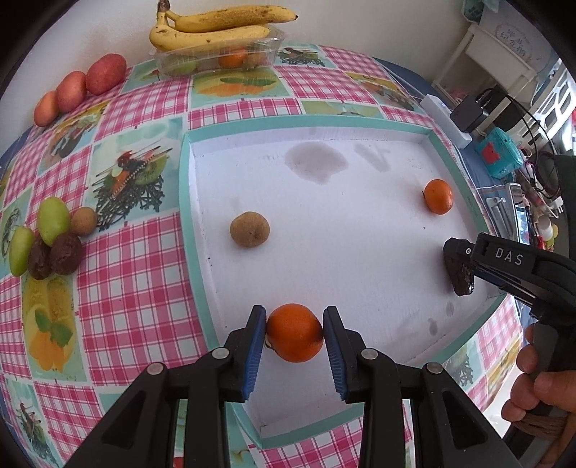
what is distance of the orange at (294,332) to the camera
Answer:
Along the camera's viewing axis, the orange at (294,332) is 4.2 inches out.
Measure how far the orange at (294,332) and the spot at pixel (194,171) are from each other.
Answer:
Straight-line distance, the orange at (294,332) to the spot at pixel (194,171): 5.7 inches.
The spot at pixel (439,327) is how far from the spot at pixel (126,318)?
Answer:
The distance of the spot at pixel (126,318) from the spot at pixel (439,327) is about 10.1 inches.
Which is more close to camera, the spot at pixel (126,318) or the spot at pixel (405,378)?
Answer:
From the camera's viewpoint, the closer of the spot at pixel (126,318) and the spot at pixel (405,378) is the spot at pixel (405,378).
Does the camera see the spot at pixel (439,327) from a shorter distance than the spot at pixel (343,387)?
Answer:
no
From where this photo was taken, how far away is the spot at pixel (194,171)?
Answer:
The picture puts the spot at pixel (194,171) at a depth of 6.3 inches.
